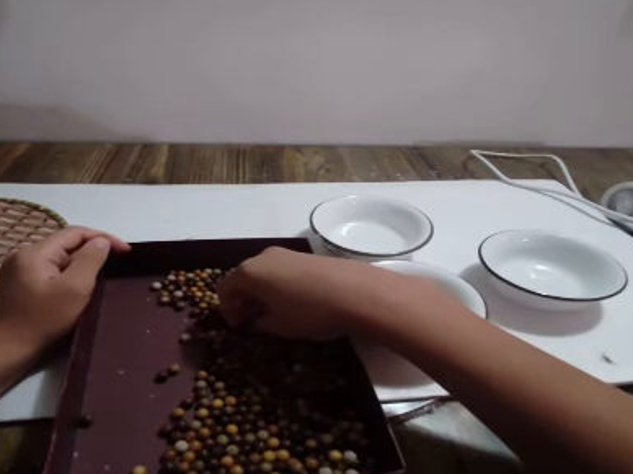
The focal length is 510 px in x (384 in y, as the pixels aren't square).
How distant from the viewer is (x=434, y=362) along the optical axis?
281 mm

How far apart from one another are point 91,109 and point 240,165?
224mm

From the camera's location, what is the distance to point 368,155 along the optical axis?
725 mm

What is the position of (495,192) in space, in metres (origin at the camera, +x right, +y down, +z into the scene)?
(0.208, -0.072, 0.617)

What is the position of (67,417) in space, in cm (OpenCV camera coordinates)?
(-15.7, 15.0, 31.6)

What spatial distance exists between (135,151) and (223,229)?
26.2 centimetres

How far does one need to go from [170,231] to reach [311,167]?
243mm

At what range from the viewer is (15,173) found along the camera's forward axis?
0.607 m

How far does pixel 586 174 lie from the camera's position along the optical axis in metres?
0.735

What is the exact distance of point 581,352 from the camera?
41.7 centimetres

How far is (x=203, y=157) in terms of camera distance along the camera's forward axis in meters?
0.679

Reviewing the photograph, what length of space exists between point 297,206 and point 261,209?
41 mm

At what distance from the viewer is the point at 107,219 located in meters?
0.518

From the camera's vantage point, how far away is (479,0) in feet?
2.008

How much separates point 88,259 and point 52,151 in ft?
1.328

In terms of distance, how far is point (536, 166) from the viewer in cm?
73.5

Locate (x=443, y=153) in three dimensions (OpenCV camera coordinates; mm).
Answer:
(180, -162, 748)
